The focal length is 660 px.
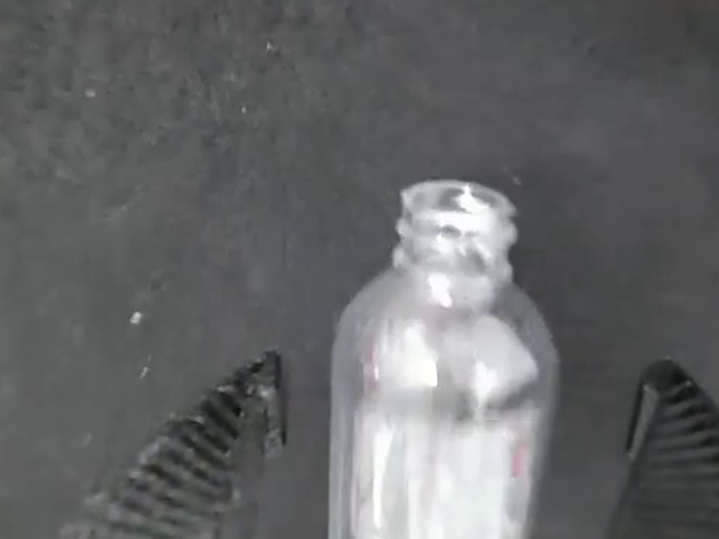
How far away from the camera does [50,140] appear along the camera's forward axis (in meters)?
0.13

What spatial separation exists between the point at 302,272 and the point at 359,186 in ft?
0.07

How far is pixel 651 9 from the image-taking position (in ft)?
0.40

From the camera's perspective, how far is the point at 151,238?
139mm

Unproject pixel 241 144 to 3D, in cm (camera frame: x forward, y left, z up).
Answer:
(13.0, 2.3, 2.5)

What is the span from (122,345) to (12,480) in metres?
0.05

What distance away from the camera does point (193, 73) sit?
125 mm

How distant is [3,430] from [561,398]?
13.5 cm

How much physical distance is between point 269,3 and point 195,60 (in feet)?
0.06

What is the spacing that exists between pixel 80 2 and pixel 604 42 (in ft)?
0.31

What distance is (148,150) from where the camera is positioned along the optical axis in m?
0.13

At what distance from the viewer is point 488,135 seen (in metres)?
0.13

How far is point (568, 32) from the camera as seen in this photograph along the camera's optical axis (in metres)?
0.12

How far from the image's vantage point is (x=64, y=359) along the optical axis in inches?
5.97

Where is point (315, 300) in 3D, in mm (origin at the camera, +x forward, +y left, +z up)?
(145, 10, -7)

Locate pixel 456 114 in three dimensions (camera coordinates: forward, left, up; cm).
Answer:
(12.9, -1.9, 3.0)

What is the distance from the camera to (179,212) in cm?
13.6

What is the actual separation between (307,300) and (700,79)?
0.292ft
